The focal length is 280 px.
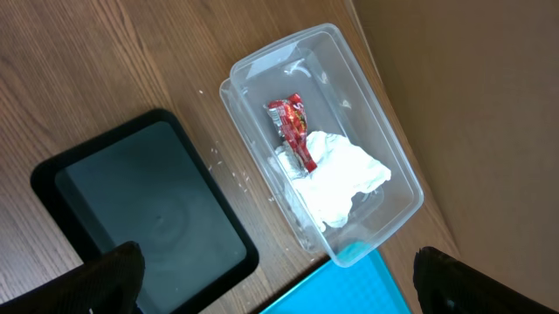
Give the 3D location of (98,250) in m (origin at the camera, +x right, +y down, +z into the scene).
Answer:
(-0.246, 0.125, 0.379)

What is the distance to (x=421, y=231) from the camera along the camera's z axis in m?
0.573

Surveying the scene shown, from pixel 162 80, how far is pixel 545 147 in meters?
0.549

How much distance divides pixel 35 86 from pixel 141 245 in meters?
0.257

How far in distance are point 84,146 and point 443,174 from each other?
0.608 meters

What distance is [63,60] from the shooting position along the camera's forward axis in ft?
1.273

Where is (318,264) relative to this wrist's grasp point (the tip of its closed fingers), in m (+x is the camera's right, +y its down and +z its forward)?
(0.066, 0.150, 0.394)

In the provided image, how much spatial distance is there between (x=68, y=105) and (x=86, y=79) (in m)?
0.043

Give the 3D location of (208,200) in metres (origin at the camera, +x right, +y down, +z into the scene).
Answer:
(-0.111, 0.064, 0.435)

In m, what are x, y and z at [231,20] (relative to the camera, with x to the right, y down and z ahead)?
(-0.084, -0.232, 0.476)

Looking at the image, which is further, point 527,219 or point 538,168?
point 527,219

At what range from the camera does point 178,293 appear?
1.340ft

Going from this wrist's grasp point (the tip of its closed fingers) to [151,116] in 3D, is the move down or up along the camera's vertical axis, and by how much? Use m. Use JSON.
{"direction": "up", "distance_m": 0.095}

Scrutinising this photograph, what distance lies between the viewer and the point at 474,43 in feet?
1.316

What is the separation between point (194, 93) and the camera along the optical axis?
1.459 feet

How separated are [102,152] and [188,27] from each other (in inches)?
9.12

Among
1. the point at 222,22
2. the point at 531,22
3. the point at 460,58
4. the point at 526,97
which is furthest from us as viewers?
the point at 222,22

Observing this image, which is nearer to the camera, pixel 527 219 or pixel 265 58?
pixel 265 58

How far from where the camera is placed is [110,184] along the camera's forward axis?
392 mm

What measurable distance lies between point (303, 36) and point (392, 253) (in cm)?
42.6

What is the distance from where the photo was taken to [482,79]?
16.20 inches

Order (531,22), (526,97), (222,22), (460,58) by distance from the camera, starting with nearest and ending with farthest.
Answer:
(531,22) → (526,97) → (460,58) → (222,22)

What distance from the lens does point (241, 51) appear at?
477mm

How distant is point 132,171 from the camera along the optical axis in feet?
1.321

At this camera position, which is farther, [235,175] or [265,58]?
[235,175]

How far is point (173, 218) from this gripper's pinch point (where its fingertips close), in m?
0.361

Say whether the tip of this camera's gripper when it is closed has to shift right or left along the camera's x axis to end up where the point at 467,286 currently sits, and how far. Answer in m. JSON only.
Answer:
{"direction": "right", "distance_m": 0.048}
